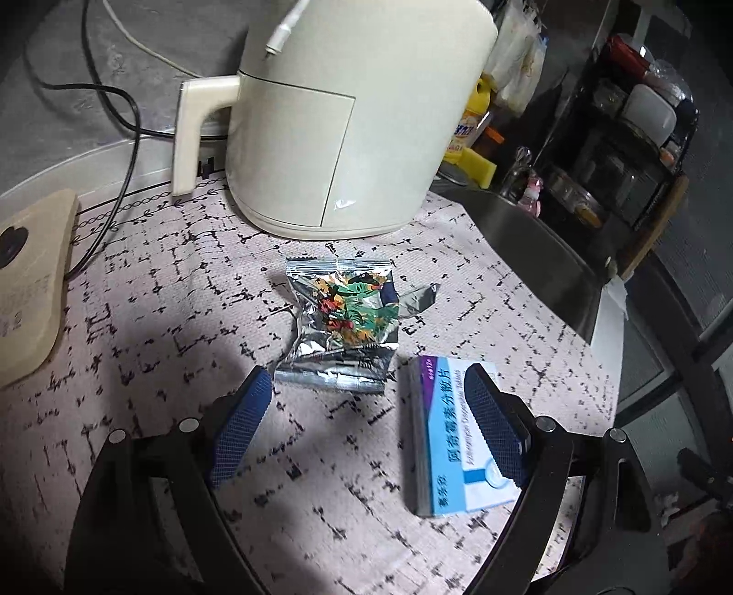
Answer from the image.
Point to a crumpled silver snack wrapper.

(344, 325)

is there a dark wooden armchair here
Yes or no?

No

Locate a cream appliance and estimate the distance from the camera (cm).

(358, 115), 16.2 cm

